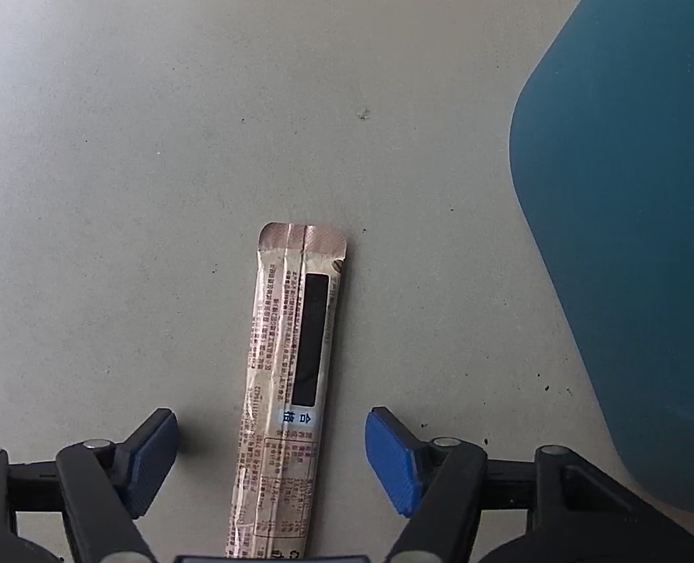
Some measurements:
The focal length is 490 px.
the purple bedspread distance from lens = can't see any purple bedspread
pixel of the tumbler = can't see any tumbler
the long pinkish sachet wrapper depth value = 14.2 cm
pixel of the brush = brush not found
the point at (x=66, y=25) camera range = 16.1 cm
